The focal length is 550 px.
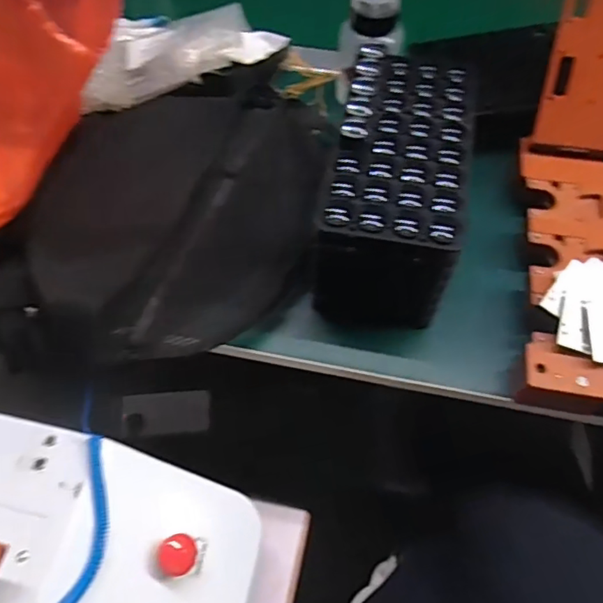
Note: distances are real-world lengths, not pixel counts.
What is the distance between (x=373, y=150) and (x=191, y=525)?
326mm

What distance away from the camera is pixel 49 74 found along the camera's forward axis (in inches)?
13.19

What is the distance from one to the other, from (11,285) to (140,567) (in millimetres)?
244

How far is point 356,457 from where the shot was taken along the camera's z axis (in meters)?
1.052

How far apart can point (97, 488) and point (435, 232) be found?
302 mm

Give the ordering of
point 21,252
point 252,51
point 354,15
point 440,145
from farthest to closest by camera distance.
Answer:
1. point 252,51
2. point 354,15
3. point 21,252
4. point 440,145

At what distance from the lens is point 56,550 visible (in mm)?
378

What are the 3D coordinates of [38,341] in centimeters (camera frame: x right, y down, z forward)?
(-22.8, 3.5, 47.1)

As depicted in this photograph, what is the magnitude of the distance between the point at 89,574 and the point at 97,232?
0.858 ft

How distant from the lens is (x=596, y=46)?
1.482 ft

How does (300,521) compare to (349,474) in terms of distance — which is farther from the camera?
(349,474)

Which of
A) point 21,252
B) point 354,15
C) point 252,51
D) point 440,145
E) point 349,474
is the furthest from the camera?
point 349,474

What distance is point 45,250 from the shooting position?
442 millimetres

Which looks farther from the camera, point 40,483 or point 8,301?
point 8,301

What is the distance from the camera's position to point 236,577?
458 millimetres

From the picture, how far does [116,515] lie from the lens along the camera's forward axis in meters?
0.401

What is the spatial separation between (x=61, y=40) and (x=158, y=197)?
0.169m

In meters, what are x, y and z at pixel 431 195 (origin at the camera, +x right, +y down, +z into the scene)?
(0.089, -0.073, 0.374)

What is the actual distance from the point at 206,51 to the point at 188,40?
0.035 metres

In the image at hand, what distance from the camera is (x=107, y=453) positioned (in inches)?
16.15

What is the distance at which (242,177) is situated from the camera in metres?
0.470

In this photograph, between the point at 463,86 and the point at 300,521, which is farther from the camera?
the point at 300,521

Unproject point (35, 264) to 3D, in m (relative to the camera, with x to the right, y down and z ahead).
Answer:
(-0.213, -0.029, 0.436)
